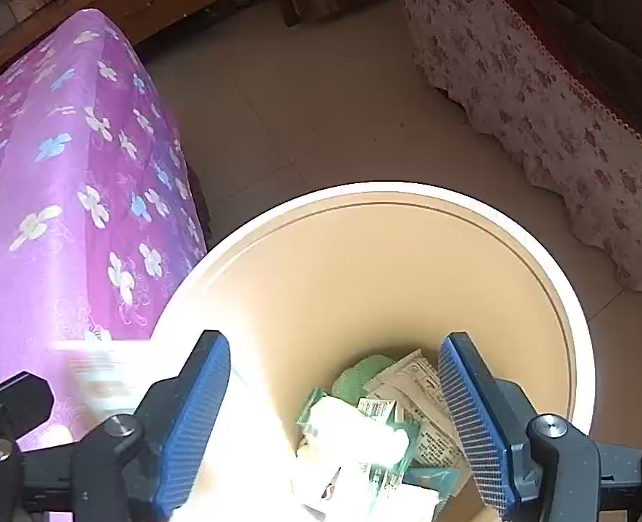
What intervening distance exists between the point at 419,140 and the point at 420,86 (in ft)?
0.60

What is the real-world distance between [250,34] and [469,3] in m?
1.01

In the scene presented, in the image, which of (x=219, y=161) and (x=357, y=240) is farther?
(x=219, y=161)

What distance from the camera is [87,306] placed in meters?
0.24

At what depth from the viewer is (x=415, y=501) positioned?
32.8 cm

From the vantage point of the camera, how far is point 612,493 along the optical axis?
0.06 meters

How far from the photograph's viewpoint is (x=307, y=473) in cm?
38.4

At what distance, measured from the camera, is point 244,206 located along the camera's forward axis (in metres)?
0.86

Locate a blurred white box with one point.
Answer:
[99, 373]

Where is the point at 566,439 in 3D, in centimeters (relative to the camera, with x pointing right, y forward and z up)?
(4.6, 7.1, -3.5)

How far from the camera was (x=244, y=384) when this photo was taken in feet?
1.19

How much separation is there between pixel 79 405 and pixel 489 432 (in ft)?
0.59

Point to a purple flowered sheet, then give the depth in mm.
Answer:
(34, 203), 270 mm

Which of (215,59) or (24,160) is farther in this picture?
(215,59)

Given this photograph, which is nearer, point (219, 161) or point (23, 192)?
point (23, 192)

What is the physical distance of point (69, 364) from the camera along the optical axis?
189 mm

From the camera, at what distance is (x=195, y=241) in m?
0.56

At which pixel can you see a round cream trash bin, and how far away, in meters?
(562, 289), 0.215 meters

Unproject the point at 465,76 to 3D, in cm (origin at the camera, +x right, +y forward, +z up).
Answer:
(25.1, 69.2, 31.5)

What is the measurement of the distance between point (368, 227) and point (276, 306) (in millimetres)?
100
